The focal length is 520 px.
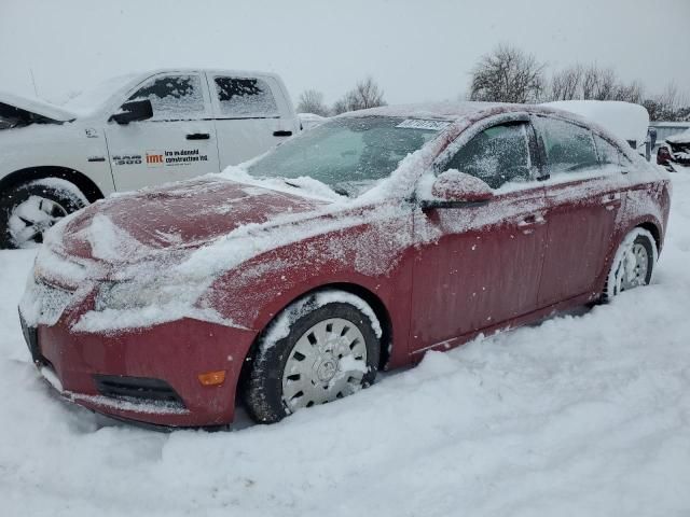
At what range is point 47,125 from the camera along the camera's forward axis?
4.99 meters

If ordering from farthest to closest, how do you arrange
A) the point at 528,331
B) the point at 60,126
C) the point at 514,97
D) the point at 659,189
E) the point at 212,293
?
the point at 514,97, the point at 60,126, the point at 659,189, the point at 528,331, the point at 212,293

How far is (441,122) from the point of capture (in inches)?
121

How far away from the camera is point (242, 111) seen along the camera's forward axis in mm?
6168

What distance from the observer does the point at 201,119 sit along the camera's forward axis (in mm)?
5859

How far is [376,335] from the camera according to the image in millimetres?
2639

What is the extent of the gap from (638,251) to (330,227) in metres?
2.88

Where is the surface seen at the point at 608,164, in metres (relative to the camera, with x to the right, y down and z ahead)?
(1.90, -0.68, 3.77)

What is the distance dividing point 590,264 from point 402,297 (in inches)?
67.8

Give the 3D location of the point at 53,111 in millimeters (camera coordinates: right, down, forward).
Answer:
(-2802, -1414, 5043)

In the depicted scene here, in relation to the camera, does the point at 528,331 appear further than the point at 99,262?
Yes

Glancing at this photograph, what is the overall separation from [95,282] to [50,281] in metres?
0.33

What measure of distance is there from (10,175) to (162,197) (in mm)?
2710

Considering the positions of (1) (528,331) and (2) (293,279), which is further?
(1) (528,331)

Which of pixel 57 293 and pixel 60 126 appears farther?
pixel 60 126

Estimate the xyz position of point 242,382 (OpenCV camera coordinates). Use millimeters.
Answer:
(-465, 562, 2369)

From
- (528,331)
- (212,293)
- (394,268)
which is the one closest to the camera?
(212,293)

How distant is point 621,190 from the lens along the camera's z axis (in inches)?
146

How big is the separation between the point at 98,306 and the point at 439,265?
1.65 metres

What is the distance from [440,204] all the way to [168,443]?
172 cm

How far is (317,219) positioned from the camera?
2457 millimetres

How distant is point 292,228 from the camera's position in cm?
237

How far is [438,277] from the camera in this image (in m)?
2.80
